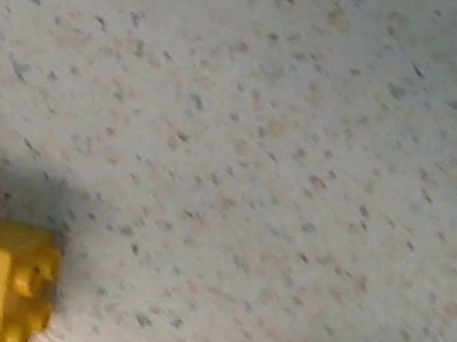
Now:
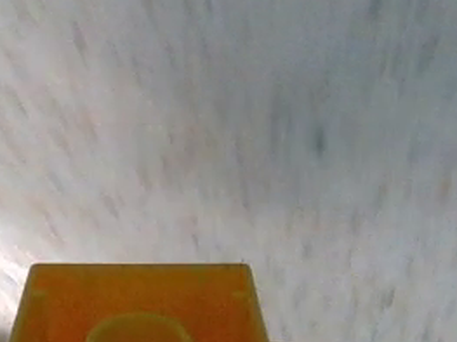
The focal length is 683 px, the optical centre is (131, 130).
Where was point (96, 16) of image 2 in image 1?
[375, 195]
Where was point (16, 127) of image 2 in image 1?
[294, 276]
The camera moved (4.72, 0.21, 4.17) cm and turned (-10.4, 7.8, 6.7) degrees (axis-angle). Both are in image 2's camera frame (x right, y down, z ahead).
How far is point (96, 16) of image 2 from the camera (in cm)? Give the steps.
In image 1: (375, 195)
Lens distortion: small
Without the rotation = (375, 195) rotated by (10.4, -7.8, -6.7) degrees = (273, 48)
Shift in x = 273 - 96 = 177 px
Pixels from centre = 273 - 131 = 142 px
Depth = (focal length × move right - pixels from centre × move ahead) / shift = (683 × 4.72 - 142 × 4.17) / 177 = (3223.76 - 592.14) / 177 = 2631.62 / 177 = 14.9 cm
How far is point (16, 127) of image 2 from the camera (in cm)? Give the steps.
In image 1: (294, 276)
Lens distortion: small
Without the rotation = (294, 276) rotated by (10.4, -7.8, -6.7) degrees = (204, 134)
Shift in x = 204 - 16 = 188 px
Pixels from centre = 204 - 131 = 73 px
Depth = (focal length × move right - pixels from centre × move ahead) / shift = (683 × 4.72 - 73 × 4.17) / 188 = (3223.76 - 304.41) / 188 = 2919.35 / 188 = 15.5 cm
